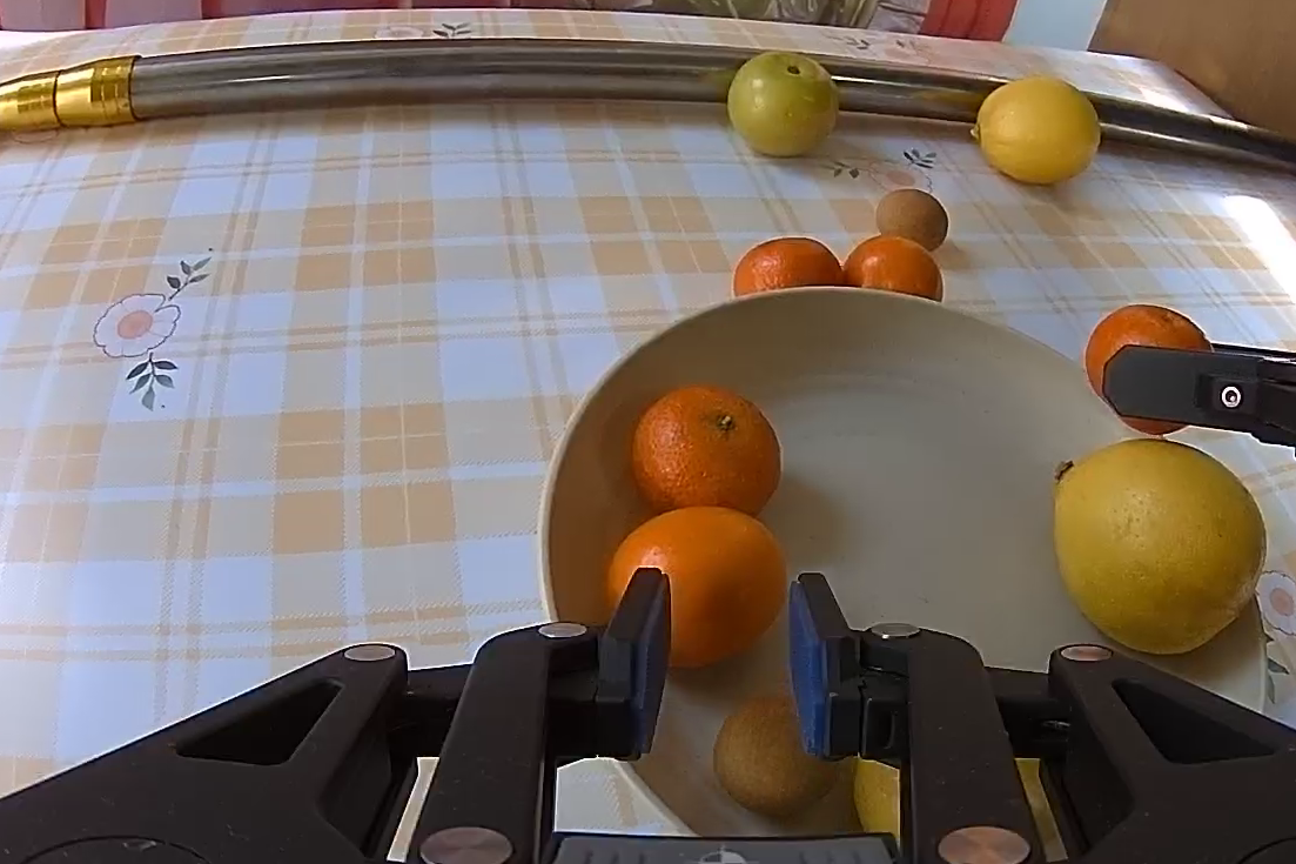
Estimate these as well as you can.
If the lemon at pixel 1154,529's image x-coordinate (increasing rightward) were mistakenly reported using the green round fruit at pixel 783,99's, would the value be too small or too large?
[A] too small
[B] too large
A
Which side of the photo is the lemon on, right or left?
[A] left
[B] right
B
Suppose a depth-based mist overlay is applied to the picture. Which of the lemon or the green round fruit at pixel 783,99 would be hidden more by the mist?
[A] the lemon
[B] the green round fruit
B
